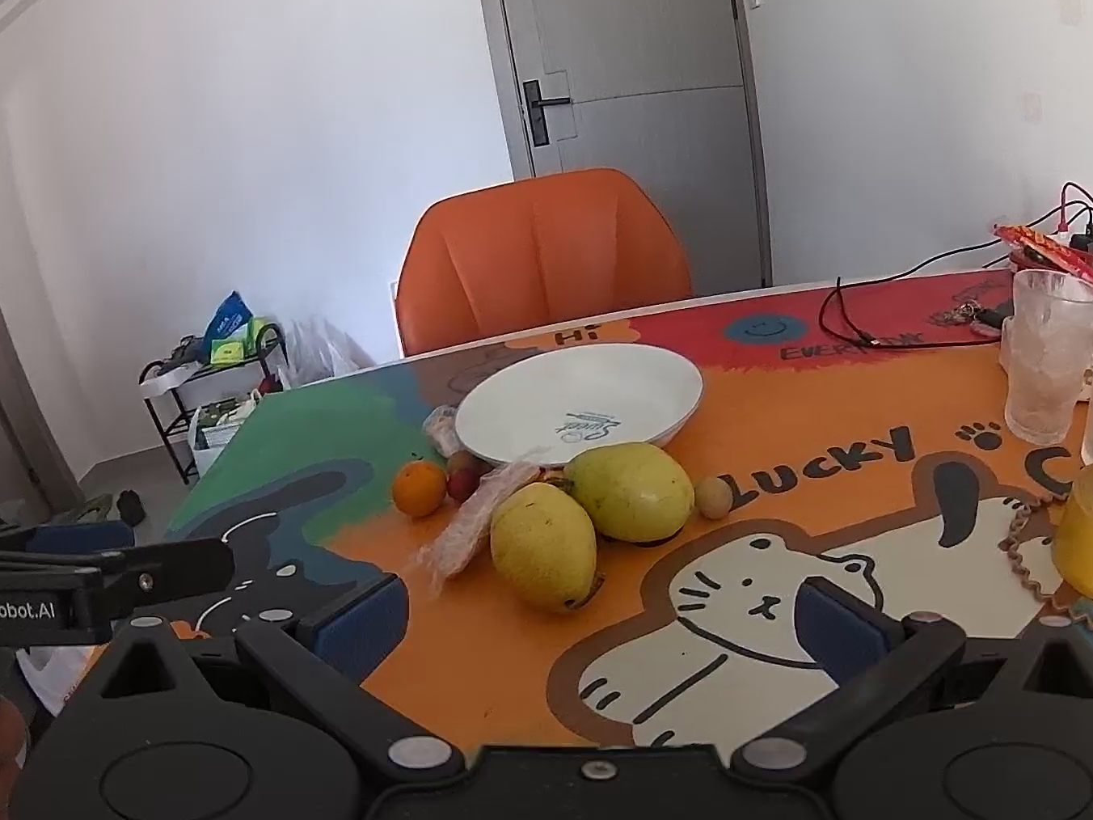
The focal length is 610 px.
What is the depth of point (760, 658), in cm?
29.0
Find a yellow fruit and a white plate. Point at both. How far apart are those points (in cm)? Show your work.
Yellow fruit: pixel (632, 490), depth: about 35.3 cm
White plate: pixel (551, 407), depth: about 54.3 cm
Offset across the image: about 8.5 cm
Depth offset = 54.3 - 35.3 = 19.0 cm
Straight-line distance = sqrt(offset across the image^2 + depth offset^2) = sqrt(8.5^2 + 19.0^2) = 20.8 cm
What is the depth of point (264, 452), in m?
0.593
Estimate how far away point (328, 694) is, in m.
0.065
